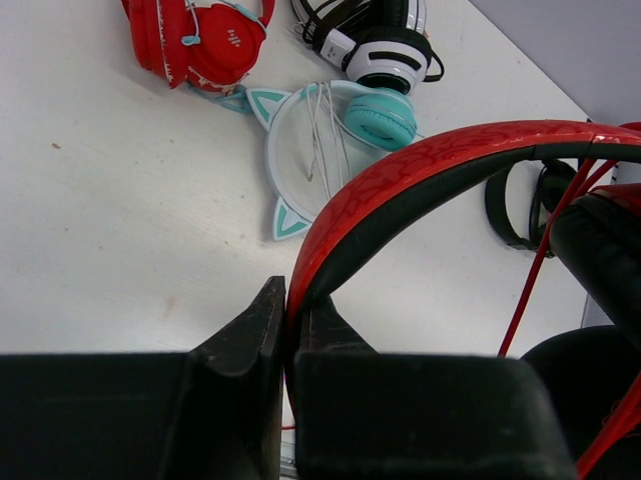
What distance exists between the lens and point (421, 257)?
560mm

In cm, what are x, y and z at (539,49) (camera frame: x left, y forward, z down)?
(-38.5, 66.1, -33.1)

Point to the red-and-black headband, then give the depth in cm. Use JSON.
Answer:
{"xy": [421, 164], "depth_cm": 9.7}

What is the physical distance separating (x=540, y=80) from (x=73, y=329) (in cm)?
80.2

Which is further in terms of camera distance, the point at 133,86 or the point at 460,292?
the point at 460,292

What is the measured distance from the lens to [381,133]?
49.5cm

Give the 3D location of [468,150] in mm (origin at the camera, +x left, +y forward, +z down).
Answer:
(-37, 93, -22)

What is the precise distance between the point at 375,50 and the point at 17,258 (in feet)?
1.375

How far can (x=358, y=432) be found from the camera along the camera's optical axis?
31 mm

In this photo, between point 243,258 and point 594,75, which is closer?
point 243,258

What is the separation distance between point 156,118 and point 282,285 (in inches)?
13.76

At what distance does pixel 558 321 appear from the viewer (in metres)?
0.692

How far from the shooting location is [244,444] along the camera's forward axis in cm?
6.5

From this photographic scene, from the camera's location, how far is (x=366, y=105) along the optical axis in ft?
1.497

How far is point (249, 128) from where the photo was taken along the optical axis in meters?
0.455

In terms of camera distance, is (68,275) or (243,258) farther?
(243,258)

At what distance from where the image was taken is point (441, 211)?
1.900ft
